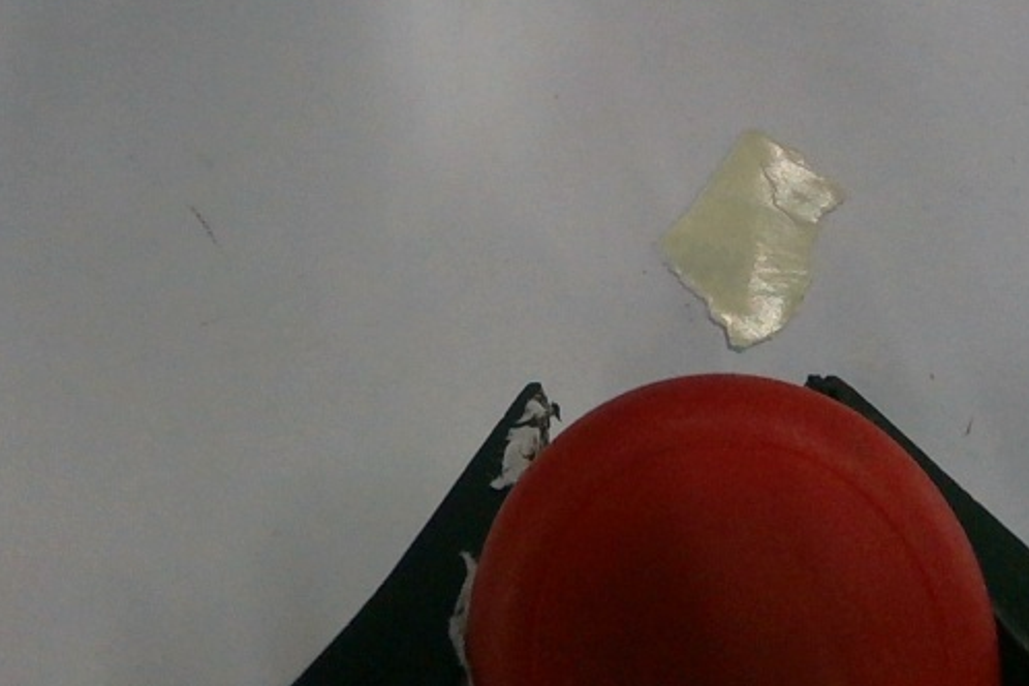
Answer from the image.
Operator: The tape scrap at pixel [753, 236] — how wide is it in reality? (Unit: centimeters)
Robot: 2.4
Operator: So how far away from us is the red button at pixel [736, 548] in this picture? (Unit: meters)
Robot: 0.063
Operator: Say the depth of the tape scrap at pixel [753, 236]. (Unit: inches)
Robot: 5.7
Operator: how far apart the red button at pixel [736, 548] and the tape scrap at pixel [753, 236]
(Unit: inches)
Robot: 3.4
